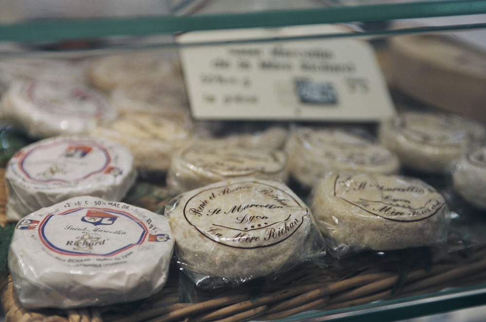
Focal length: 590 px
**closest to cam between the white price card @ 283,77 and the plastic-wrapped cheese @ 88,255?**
the plastic-wrapped cheese

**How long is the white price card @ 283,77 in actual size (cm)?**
approx. 14.5 cm

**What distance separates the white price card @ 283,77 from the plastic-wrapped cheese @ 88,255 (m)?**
approx. 0.215 m

